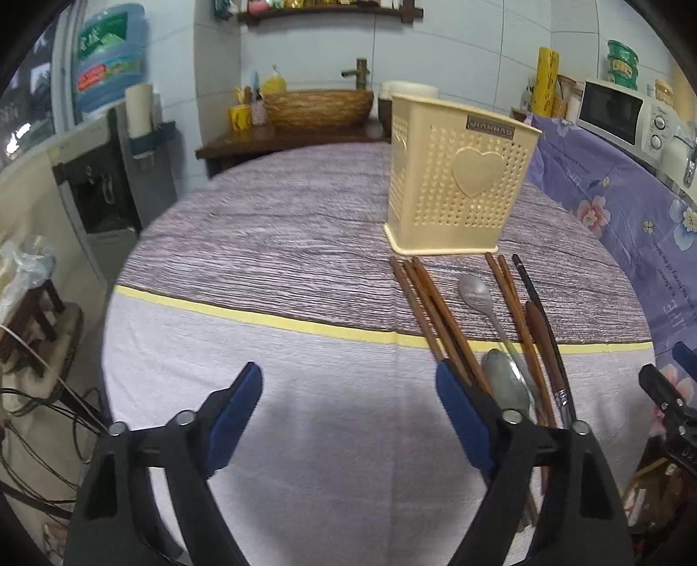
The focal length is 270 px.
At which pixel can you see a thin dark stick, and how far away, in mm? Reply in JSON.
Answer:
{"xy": [529, 283], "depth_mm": 234}

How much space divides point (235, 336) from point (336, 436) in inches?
4.19

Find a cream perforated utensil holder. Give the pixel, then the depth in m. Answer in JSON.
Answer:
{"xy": [458, 183], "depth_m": 0.212}

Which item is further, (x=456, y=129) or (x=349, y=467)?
(x=456, y=129)

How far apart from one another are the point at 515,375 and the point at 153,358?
27.6 cm

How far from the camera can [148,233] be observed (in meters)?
0.296

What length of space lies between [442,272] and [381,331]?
0.096 metres

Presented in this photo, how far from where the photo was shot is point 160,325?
19.0 cm

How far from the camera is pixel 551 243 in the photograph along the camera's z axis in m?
0.303

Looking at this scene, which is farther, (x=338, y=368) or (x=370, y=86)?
(x=370, y=86)

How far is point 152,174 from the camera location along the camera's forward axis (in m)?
0.659

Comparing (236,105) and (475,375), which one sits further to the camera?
(236,105)

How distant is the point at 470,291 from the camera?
0.216m

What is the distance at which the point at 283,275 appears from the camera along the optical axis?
24.0cm

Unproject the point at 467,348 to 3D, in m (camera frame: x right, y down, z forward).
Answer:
(0.086, 0.041, 0.177)

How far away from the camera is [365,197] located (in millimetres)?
362

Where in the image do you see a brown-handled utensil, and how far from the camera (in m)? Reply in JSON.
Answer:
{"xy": [538, 322], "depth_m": 0.191}

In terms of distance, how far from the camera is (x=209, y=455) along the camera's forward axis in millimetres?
58

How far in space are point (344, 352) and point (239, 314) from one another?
9.2cm

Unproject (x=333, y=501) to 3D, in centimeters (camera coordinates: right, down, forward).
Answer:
(-0.8, 11.3, 11.2)

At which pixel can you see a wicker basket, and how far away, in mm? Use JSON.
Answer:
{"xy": [318, 107], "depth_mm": 647}

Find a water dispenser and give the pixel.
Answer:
[105, 174]
